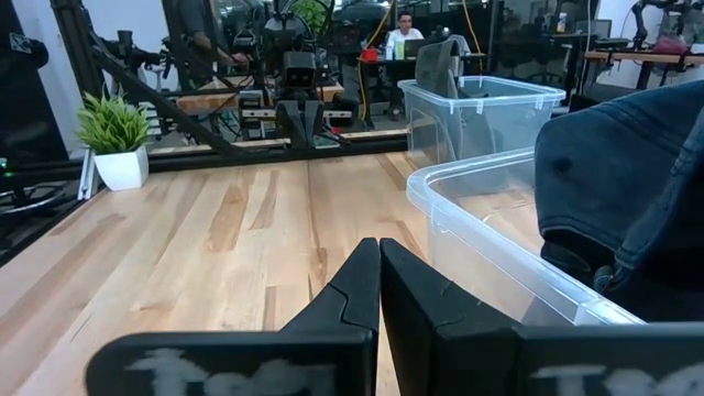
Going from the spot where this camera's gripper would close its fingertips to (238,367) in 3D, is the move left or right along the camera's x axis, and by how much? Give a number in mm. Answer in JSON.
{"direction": "left", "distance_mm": 21}

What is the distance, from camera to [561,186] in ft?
0.721

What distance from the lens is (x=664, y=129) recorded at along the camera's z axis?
189 millimetres

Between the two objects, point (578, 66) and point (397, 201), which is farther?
point (578, 66)

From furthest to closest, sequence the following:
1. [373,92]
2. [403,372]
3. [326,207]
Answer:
1. [373,92]
2. [326,207]
3. [403,372]

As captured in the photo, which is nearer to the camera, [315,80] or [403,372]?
[403,372]

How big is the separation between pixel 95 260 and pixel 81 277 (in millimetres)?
36

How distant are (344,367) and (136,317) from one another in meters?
0.368

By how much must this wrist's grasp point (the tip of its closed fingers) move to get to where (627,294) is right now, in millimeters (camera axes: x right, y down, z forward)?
(135, 32, 77)

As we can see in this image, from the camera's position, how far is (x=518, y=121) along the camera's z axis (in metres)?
0.485

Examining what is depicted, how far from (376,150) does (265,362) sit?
74.0 centimetres

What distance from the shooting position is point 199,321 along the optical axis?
0.322 m

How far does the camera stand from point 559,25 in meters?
4.173

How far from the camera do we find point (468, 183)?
9.69 inches

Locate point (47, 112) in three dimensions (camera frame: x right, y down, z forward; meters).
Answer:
(-2.014, -0.563, 2.354)

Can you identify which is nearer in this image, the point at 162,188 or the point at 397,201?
the point at 397,201

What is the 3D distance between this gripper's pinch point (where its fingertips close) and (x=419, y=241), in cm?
33.3

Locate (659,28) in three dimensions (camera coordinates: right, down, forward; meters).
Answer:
(2.723, -1.495, 3.132)

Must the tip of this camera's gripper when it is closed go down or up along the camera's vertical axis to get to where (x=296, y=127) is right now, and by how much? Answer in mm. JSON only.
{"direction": "up", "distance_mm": 123}

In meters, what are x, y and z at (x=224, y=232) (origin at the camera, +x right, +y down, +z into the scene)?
(-0.166, 0.046, 0.473)

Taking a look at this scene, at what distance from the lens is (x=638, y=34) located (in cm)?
323.3

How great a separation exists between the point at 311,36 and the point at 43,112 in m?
2.639

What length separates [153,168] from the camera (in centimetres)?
70.9

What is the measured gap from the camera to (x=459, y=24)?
4.575 metres

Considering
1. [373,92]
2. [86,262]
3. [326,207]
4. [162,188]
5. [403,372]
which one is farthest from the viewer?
[373,92]

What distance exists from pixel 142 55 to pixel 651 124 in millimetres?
2067

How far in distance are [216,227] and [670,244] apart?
46.3cm
